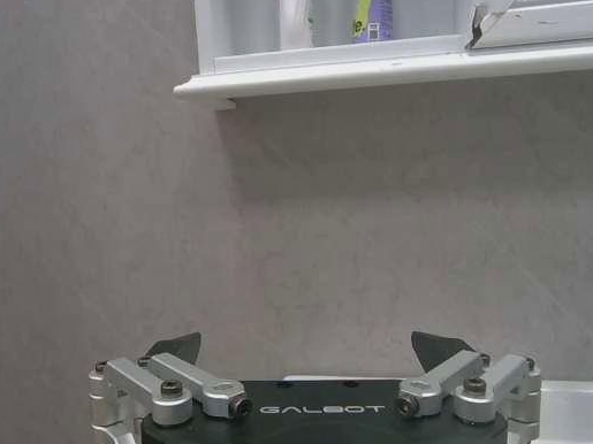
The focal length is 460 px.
Could you estimate how far the surface at (242, 283) is from the camera?
A: 34 centimeters
B: 61 centimeters

B

whats closer to the camera the surface at (430, 102) or the surface at (77, 327)
A: the surface at (430, 102)
B: the surface at (77, 327)

A

What is the direct line distance between the surface at (77, 327) and the surface at (430, 102)?
A: 58 centimeters
B: 184 centimeters
C: 33 centimeters
D: 103 centimeters

A

How far is the surface at (107, 197) from where the picture was taken?
A: 11 centimeters
B: 62 centimeters
C: 19 centimeters
D: 35 centimeters

B

